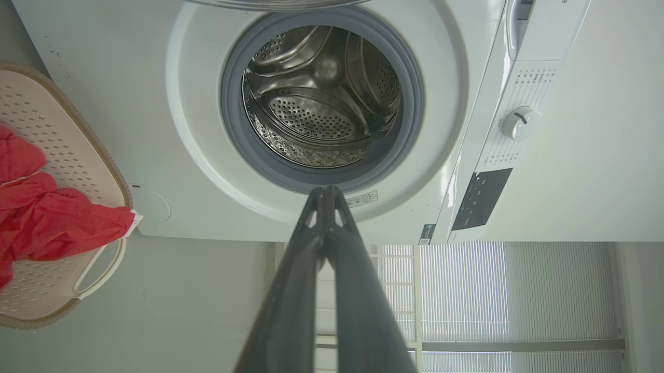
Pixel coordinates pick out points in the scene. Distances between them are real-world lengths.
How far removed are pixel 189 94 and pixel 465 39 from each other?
43.9 cm

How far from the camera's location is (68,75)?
0.40 meters

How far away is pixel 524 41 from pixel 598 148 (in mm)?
304

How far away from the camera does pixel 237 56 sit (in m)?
0.40

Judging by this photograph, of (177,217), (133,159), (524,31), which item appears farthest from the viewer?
(177,217)

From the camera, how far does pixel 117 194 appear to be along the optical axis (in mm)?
436

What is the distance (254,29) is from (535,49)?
0.42 metres

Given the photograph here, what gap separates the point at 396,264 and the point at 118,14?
1996 millimetres

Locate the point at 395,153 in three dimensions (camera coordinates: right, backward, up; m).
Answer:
(0.121, -0.474, 0.049)

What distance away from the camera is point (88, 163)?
1.306 ft

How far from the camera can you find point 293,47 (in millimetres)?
720

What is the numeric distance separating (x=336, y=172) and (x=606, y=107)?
0.50 m

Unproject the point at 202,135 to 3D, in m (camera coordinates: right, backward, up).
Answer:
(-0.236, -0.471, 0.080)

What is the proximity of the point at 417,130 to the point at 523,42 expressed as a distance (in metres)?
0.19

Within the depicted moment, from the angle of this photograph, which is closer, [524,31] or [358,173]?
[524,31]

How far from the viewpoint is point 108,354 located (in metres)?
0.56

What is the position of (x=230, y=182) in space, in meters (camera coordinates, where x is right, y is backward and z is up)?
(-0.206, -0.532, -0.007)

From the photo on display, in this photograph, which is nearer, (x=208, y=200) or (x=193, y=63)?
(x=193, y=63)

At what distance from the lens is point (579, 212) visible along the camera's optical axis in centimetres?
57.7

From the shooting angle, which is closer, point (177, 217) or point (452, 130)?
point (452, 130)

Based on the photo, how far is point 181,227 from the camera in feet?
1.96

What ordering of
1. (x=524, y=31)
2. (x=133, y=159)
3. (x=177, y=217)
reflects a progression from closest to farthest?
(x=524, y=31) < (x=133, y=159) < (x=177, y=217)

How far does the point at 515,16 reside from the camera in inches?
13.30
